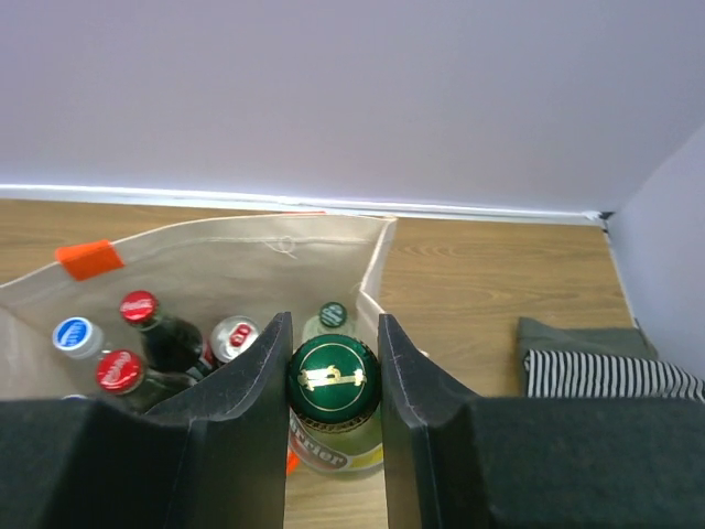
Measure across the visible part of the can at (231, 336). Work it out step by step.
Real size ≈ 4.8 cm
Endpoints: (213, 351), (252, 321)
Size in pixels = √((252 - 213)² + (351 - 321)²) = 49 px
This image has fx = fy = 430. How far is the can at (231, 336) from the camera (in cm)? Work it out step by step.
Depth = focal length × real size / size in pixels = 430 × 4.8 / 49 = 42.1 cm
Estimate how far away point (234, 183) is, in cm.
67.8
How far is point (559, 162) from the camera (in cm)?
63.4
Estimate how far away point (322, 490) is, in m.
0.49
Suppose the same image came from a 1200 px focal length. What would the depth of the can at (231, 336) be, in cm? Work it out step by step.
Depth = focal length × real size / size in pixels = 1200 × 4.8 / 49 = 117.6 cm
